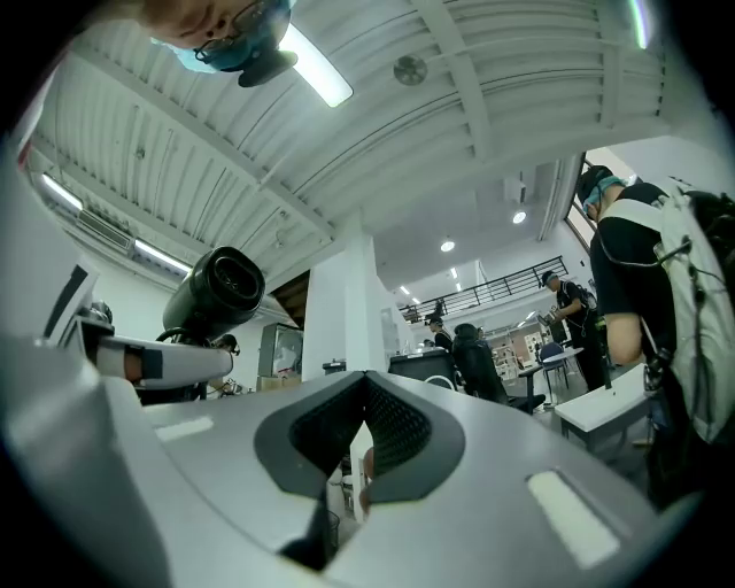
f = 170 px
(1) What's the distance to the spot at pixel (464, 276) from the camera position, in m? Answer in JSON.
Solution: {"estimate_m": 6.276}
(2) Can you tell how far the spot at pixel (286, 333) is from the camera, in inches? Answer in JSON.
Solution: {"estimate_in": 103.1}
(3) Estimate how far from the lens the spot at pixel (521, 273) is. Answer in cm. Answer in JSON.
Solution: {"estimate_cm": 478.6}
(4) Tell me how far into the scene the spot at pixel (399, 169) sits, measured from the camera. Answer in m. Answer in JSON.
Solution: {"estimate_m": 1.474}
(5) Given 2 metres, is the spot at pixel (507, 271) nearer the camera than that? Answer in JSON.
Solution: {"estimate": false}
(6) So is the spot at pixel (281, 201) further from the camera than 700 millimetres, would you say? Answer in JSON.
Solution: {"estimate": true}
